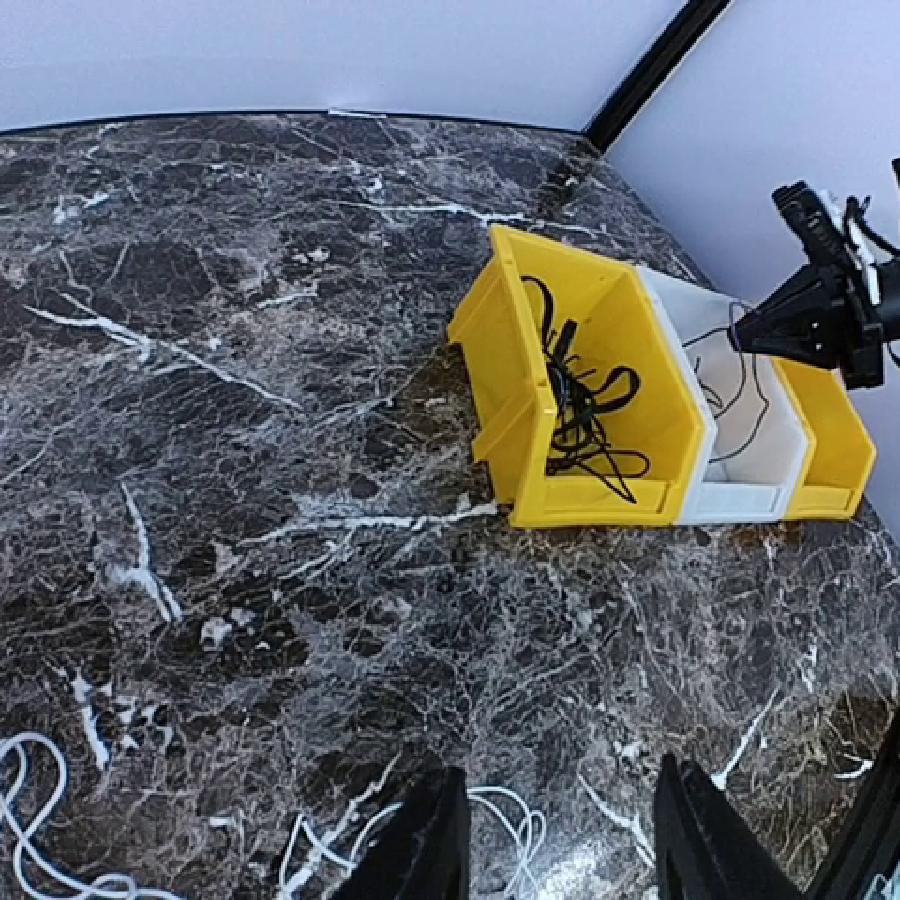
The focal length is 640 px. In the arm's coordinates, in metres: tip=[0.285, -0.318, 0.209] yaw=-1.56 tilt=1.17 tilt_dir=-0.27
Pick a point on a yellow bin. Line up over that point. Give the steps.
Yellow bin: pixel (595, 289)
Going straight down, the gripper lands at: (307, 830)
Error right in the picture ≈ 0.118 m
Error up in the picture ≈ 0.346 m
Picture right, in the arm's axes = (cos(yaw), sin(yaw)) = (cos(-1.56), sin(-1.56)) = (0.011, -1.000)
Picture up, in the arm's axes = (-sin(yaw), cos(yaw)) = (1.000, 0.011)
Move = error right · picture right + error up · picture up = 0.118 · (0.011, -1.000) + 0.346 · (1.000, 0.011) = (0.347, -0.114) m
New position = tip + move = (0.285, -0.318) + (0.347, -0.114) = (0.632, -0.432) m
Distance to move = √(0.347² + (-0.114)²) = 0.365 m
Lined up before moving (within 0.02 m)? 0.365 ≥ 0.02, so no
